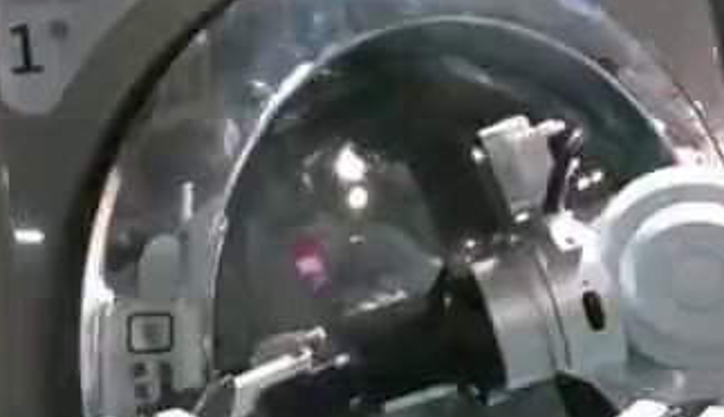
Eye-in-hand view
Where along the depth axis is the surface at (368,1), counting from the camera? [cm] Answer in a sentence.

The distance from the camera to the surface at (368,1) is 54.0 cm.

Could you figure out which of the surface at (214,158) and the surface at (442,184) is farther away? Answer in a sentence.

Checking the surface at (214,158) against the surface at (442,184), the farther from the camera turns out to be the surface at (442,184).

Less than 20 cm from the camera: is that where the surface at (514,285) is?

Nope

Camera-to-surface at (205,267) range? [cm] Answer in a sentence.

In camera coordinates, the surface at (205,267) has a depth of 45.2 cm.

